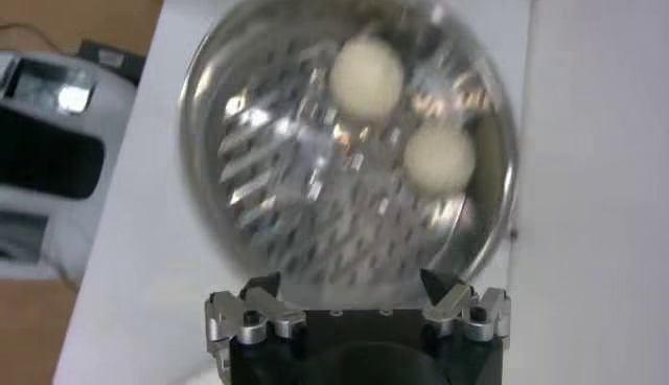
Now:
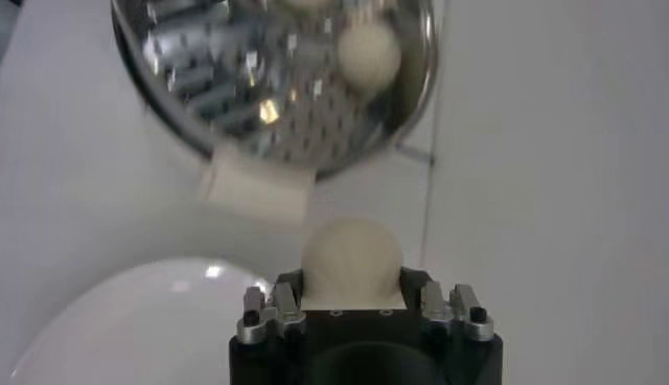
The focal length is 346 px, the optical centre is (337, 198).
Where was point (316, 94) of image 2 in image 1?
[382, 213]
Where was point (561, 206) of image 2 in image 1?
out of view
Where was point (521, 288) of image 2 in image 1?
out of view
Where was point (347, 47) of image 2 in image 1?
[416, 159]
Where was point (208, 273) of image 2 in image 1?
hidden
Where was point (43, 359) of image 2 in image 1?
out of view
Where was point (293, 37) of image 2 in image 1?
[359, 156]
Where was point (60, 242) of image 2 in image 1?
[151, 335]
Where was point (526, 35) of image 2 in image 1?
[634, 105]
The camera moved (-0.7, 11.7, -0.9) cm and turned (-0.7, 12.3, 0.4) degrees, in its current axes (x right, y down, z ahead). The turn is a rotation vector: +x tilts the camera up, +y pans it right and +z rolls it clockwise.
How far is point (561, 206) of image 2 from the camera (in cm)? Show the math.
In image 1: out of view, so can't triangulate
Estimated depth ≈ 42.0 cm
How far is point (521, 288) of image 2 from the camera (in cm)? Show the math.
In image 1: out of view, so can't triangulate
Estimated depth ≈ 44.7 cm
